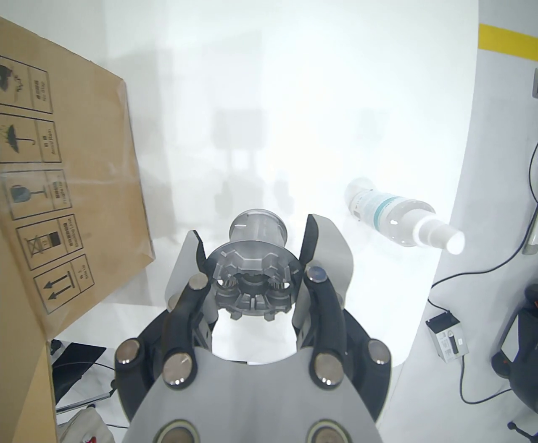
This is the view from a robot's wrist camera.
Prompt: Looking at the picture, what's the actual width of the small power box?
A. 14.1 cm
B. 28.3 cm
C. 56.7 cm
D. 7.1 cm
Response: A.

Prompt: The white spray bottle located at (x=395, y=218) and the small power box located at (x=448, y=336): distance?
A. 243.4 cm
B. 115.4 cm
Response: B.

